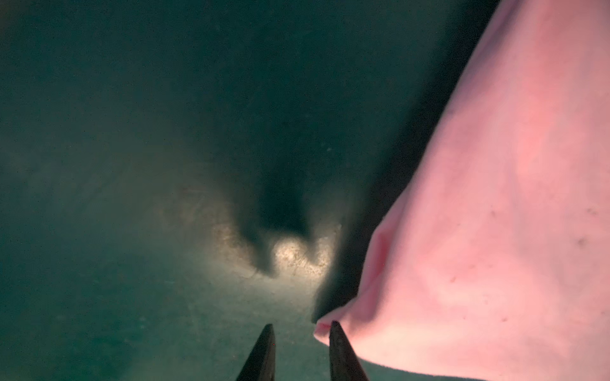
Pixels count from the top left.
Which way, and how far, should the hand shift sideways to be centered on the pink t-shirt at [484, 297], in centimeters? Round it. Right 9 centimeters.
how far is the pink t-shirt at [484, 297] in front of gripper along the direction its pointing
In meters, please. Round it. About 0.01 meters.
